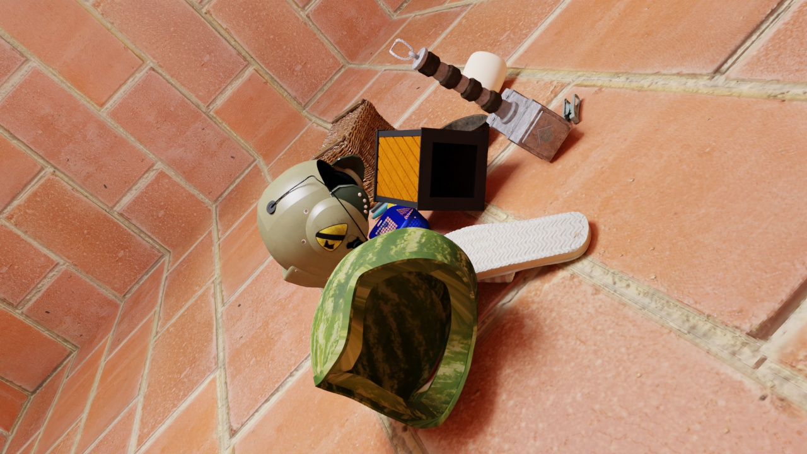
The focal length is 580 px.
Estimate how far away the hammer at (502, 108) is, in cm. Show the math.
Edge pixels: (388, 51), (568, 134)
True size across the line of sight: about 34.4 cm
Size in the image = sqrt((568 - 388)^2 + (134 - 51)^2) = 198 px
Distance from the camera = focal length * true size / size in the image = 580 * 34.4 / 198 = 100.8 cm
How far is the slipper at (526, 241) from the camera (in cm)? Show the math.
Edge pixels: (447, 238), (585, 216)
True size across the line of sight: about 20.9 cm
Size in the image = sqrt((585 - 447)^2 + (238 - 216)^2) = 140 px
Distance from the camera = focal length * true size / size in the image = 580 * 20.9 / 140 = 86.6 cm
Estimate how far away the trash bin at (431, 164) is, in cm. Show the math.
Edge pixels: (374, 169), (486, 169)
True size across the line of sight: about 20.9 cm
Size in the image = 486 - 374 = 112 px
Distance from the camera = focal length * true size / size in the image = 580 * 20.9 / 112 = 108.2 cm
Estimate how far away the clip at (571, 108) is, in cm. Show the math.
Edge pixels: (575, 93), (573, 123)
True size across the line of sight: about 5.4 cm
Size in the image = sqrt((575 - 573)^2 + (123 - 93)^2) = 30 px
Distance from the camera = focal length * true size / size in the image = 580 * 5.4 / 30 = 104.4 cm
